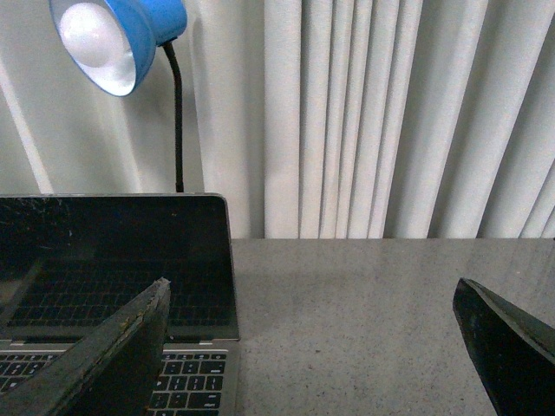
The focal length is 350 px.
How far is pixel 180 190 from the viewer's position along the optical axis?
0.502 meters

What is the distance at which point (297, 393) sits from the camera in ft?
1.187

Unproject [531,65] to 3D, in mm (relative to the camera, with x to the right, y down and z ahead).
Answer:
(344, -200, 465)

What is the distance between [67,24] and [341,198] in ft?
1.422

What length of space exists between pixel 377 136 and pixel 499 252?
306 millimetres

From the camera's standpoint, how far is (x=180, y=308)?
1.230 ft

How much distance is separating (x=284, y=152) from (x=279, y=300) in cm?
22.2

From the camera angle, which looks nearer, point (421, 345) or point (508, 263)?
point (421, 345)

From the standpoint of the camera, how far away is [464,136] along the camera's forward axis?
0.562 metres

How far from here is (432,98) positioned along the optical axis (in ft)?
1.688

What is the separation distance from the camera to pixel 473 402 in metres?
0.352

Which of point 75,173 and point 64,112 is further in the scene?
point 75,173

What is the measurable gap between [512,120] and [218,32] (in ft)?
1.452

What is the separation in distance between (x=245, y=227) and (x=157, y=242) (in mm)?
324

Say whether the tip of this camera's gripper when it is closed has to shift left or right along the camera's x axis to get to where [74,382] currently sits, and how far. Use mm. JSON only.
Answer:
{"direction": "left", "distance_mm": 44}

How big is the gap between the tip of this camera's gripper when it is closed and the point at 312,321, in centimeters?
37.3

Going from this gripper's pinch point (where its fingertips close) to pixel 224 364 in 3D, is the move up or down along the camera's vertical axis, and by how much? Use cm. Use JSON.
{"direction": "down", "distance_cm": 14.8}

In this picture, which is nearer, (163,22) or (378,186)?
(163,22)

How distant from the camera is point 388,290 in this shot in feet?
1.658

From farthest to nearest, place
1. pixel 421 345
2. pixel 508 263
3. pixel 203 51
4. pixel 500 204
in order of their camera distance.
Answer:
1. pixel 500 204
2. pixel 508 263
3. pixel 203 51
4. pixel 421 345

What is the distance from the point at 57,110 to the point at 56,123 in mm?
20

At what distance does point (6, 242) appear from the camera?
30.7 centimetres

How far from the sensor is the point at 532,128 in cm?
53.5

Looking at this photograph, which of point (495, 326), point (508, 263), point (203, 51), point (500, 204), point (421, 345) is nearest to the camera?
point (495, 326)

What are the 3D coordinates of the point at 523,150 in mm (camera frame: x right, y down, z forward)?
(398, -101, 555)

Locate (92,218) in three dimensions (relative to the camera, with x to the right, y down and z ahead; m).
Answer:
(-0.159, 0.006, 0.293)

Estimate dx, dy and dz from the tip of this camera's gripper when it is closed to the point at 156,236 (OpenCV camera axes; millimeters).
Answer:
(-117, -1, 209)
